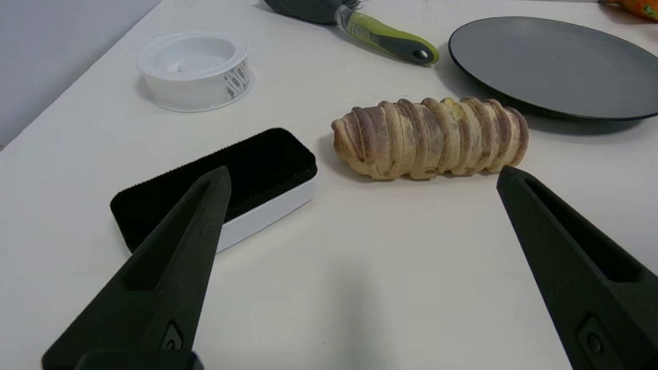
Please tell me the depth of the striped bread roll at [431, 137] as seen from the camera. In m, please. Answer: 0.247m
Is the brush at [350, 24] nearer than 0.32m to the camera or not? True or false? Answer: false
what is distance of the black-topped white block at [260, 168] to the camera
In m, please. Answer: 0.230m
